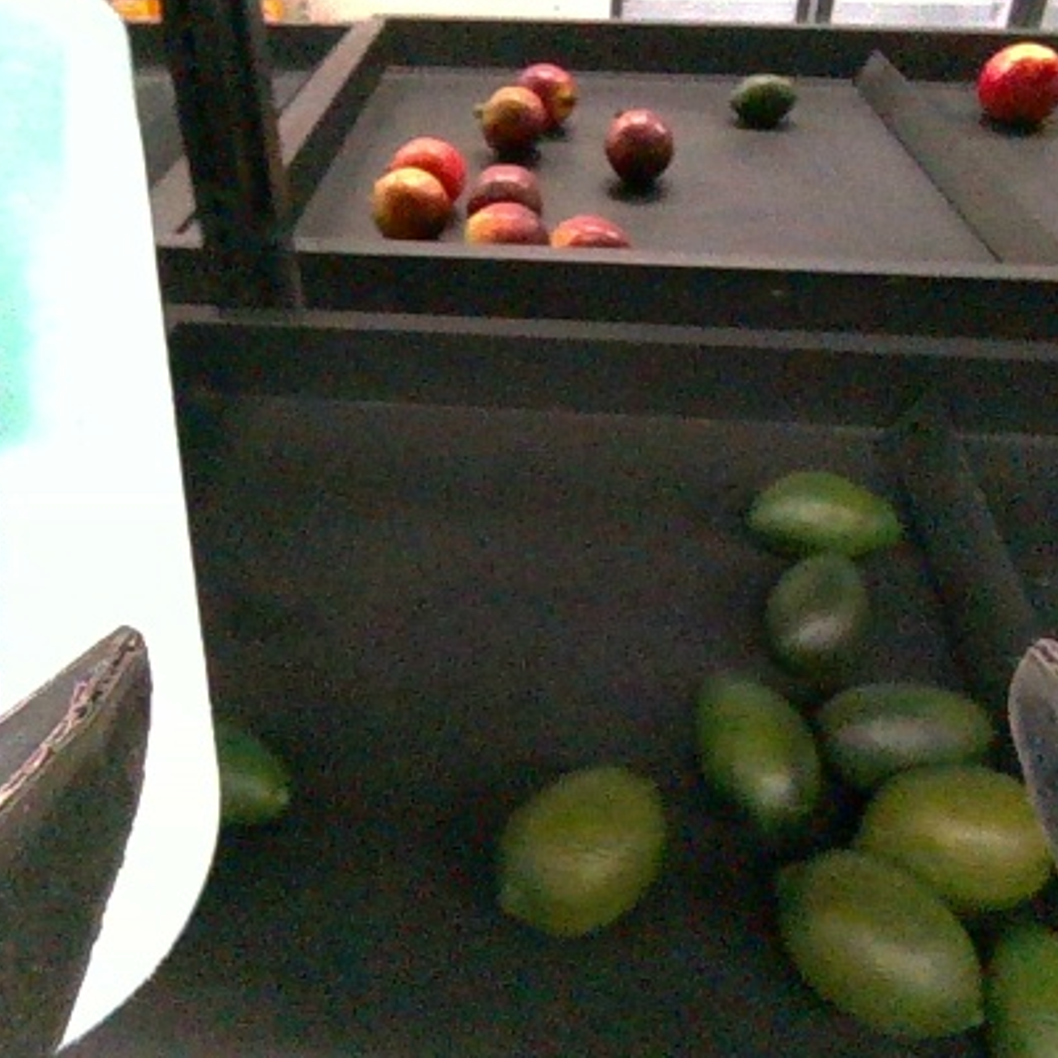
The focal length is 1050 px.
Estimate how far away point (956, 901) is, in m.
0.455
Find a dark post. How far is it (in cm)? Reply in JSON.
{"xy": [217, 30], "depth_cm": 74.8}
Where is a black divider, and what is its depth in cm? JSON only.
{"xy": [966, 558], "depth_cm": 65.4}
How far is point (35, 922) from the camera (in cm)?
8.0
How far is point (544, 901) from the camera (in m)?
0.467
